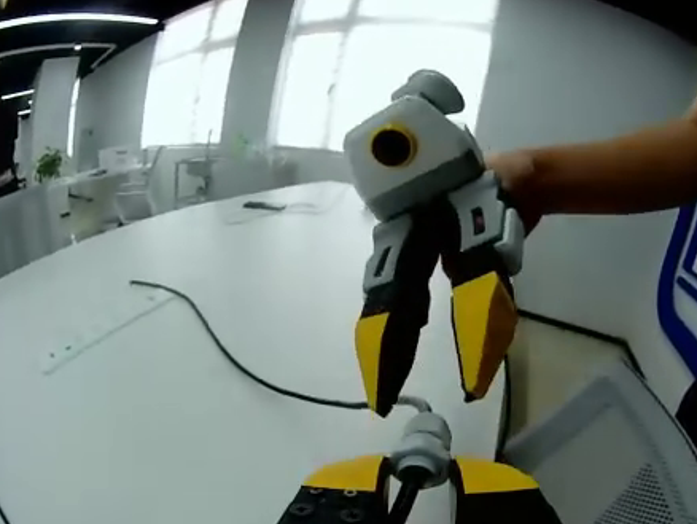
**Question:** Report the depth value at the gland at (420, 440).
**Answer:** Close to 10.2 centimetres.

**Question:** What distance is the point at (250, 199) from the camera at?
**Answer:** Estimated at 141.2 centimetres.

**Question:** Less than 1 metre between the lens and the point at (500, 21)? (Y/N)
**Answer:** N.

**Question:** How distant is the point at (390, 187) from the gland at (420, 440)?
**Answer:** 14.3 centimetres or so.

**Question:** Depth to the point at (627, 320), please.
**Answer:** 185.2 centimetres, roughly.

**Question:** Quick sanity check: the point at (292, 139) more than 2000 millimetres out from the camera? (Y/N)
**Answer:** Y.

